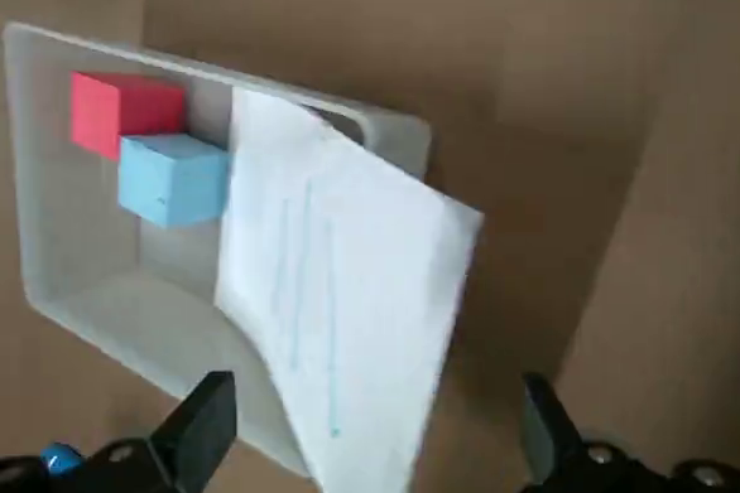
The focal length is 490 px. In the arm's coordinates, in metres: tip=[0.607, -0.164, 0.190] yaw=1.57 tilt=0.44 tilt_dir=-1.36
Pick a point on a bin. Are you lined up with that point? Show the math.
Bin: at (77, 290)
Where the gripper would land: (438, 322)
Error right in the picture ≈ -0.400 m
Error up in the picture ≈ -0.076 m, after correcting for the viewing angle (in raw pixels, the point is above the landing spot)
Picture right, in the arm's axes = (cos(yaw), sin(yaw)) = (cos(1.57), sin(1.57)) = (0.001, 1.000)
Picture up, in the arm's axes = (-sin(yaw), cos(yaw)) = (-1.000, 0.001)
Move = error right × picture right + error up × picture up = -0.400 × (0.001, 1.000) + (-0.076) × (-1.000, 0.001) = (0.076, -0.400) m
Goal = tip + move = (0.607, -0.164) + (0.076, -0.400) = (0.683, -0.564) m
Length of the move = √(0.076² + (-0.400)²) = 0.407 m
Lined up (within 0.02 m)? 0.407 ≥ 0.02, so no
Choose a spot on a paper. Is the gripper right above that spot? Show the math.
Paper: at (341, 328)
Where the gripper would land: (438, 322)
Error right in the picture ≈ -0.074 m
Error up in the picture ≈ -0.033 m
Picture right, in the arm's axes = (cos(yaw), sin(yaw)) = (cos(1.57), sin(1.57)) = (0.001, 1.000)
Picture up, in the arm's axes = (-sin(yaw), cos(yaw)) = (-1.000, 0.001)
Move = error right × picture right + error up × picture up = -0.074 × (0.001, 1.000) + (-0.033) × (-1.000, 0.001) = (0.033, -0.074) m
Goal = tip + move = (0.607, -0.164) + (0.033, -0.074) = (0.640, -0.238) m
Length of the move = √(0.033² + (-0.074)²) = 0.081 m
Lined up (within 0.02 m)? 0.081 ≥ 0.02, so no
